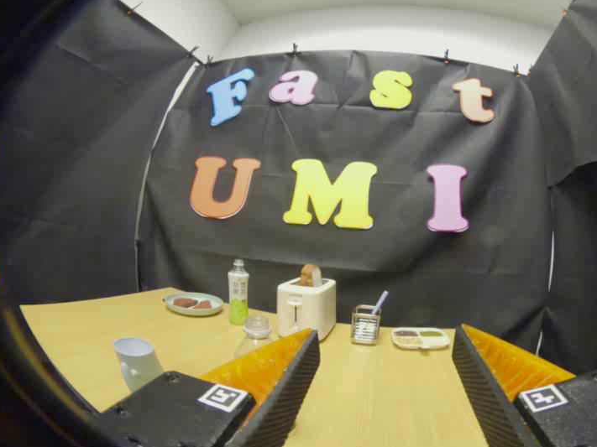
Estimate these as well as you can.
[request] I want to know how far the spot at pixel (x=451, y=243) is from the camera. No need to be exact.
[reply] 85 centimetres
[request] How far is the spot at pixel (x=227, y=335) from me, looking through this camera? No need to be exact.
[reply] 66 centimetres
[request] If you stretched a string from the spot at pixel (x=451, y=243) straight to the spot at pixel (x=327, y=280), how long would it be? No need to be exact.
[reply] 47 centimetres
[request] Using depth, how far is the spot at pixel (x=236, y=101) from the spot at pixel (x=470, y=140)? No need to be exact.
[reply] 113 centimetres
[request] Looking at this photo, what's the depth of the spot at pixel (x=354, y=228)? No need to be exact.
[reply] 98 centimetres
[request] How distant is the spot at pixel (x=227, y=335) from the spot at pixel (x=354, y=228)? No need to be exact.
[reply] 61 centimetres
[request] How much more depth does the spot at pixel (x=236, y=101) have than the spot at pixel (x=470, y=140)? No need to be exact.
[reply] 35 centimetres
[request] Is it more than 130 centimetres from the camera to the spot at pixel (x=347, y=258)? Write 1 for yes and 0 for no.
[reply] 0
